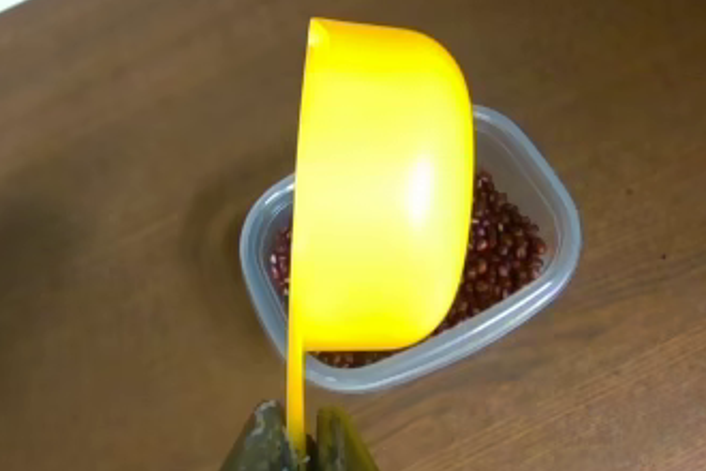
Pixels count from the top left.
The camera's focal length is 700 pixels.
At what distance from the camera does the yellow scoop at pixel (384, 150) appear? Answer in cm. 9.9 centimetres
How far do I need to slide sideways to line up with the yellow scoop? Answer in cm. right: 1.1 centimetres
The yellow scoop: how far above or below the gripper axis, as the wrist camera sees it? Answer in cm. up: 3.4 centimetres
